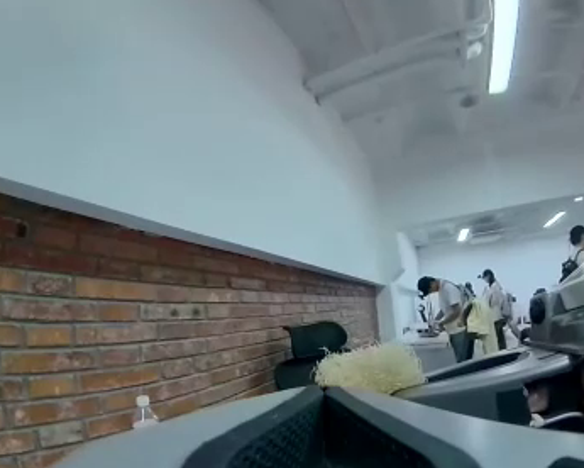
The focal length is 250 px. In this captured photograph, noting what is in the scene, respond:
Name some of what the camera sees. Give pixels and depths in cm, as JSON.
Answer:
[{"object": "sponge", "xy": [368, 370], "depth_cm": 13.5}]

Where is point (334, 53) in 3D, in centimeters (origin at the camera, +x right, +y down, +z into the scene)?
(32.2, -153.8, 194.8)

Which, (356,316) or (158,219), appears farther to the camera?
(356,316)

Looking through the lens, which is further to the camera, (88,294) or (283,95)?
(283,95)

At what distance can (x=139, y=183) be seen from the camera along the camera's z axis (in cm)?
61.9

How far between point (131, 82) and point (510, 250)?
5.94 m

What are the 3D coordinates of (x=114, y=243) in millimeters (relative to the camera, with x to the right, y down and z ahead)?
(-501, 17, 658)

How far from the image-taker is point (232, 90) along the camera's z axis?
3.436 ft

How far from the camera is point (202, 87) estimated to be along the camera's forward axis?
2.911 ft

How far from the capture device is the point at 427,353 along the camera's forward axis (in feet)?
6.72

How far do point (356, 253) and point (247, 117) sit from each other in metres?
1.41

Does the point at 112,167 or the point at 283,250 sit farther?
the point at 283,250

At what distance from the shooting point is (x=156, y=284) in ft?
2.44

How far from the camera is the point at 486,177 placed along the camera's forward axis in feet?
8.63

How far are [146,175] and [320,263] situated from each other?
103.0 centimetres

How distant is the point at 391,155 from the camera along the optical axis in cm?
327.5

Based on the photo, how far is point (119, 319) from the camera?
2.019 feet
